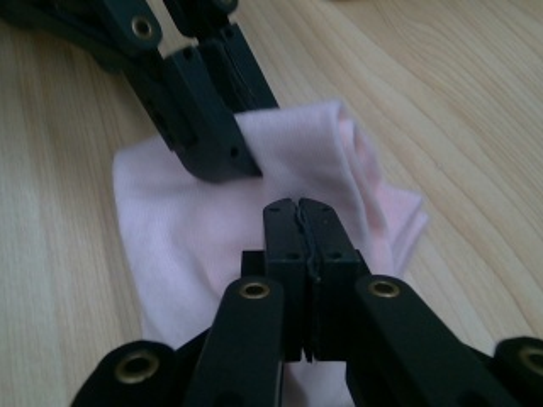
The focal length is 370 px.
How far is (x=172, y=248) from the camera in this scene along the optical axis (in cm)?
9.9

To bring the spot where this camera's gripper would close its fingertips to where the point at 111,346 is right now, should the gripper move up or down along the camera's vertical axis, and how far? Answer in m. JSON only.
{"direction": "down", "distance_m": 0.034}

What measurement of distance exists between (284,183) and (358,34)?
0.129 meters

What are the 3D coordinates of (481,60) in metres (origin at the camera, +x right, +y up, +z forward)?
(0.108, 0.074, 0.192)

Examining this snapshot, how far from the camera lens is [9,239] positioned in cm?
11.7

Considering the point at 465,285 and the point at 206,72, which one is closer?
the point at 206,72

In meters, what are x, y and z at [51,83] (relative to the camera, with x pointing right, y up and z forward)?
(-0.090, 0.049, 0.149)

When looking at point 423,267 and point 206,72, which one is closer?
point 206,72

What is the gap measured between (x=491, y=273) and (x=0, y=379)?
0.162 m

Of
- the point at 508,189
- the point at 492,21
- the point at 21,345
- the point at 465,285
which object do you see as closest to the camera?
the point at 21,345

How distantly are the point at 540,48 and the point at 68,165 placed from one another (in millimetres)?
243

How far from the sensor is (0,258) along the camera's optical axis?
0.375 ft

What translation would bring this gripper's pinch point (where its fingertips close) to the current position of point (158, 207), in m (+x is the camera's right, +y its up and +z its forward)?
(-0.039, 0.007, -0.008)

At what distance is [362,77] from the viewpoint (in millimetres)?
174

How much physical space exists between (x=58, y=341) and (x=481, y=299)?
0.139m

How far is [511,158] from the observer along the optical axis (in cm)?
16.3

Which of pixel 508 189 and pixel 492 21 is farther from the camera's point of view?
pixel 492 21

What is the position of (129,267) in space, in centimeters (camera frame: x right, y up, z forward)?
(-4.6, -2.0, 11.7)

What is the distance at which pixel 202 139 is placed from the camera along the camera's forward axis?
0.325 ft

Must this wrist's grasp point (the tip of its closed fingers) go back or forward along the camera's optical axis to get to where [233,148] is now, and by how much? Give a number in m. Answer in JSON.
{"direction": "back", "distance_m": 0.018}

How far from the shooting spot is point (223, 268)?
0.099 m

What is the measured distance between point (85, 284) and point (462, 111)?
0.567 ft

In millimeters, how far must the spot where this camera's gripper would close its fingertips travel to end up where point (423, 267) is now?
54

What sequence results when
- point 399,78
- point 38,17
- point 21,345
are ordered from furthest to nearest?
point 399,78 → point 21,345 → point 38,17

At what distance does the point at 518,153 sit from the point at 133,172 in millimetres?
162

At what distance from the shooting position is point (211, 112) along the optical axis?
0.095 meters

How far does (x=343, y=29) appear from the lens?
18.8 cm
